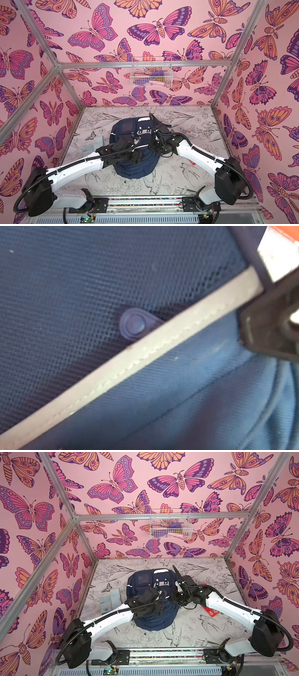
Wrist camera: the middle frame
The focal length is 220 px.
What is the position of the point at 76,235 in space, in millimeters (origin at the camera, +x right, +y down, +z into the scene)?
(-33, -44, 101)

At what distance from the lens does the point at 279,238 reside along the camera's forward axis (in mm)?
289

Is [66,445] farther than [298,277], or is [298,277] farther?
[66,445]

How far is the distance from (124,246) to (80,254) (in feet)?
0.067

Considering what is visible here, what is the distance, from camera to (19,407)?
0.100 m

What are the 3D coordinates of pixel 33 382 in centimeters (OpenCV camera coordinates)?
(-5.3, 1.9, 10.0)

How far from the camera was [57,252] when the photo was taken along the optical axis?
0.336 ft

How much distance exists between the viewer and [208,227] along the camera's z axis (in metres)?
0.089

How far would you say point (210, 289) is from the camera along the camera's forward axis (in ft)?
0.288

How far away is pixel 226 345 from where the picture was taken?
0.088 meters

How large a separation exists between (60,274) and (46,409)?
57 mm

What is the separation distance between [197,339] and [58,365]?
6.1 centimetres

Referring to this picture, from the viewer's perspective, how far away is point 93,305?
9.7 cm

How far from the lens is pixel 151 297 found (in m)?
0.094

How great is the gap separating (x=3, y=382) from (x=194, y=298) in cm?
9.2

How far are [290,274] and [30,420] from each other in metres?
0.113

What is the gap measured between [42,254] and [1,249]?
0.023 metres

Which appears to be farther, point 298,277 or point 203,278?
point 203,278

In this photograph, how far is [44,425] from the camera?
9.5 cm

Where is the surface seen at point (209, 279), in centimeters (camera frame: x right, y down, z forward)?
(2.3, -2.2, 8.8)
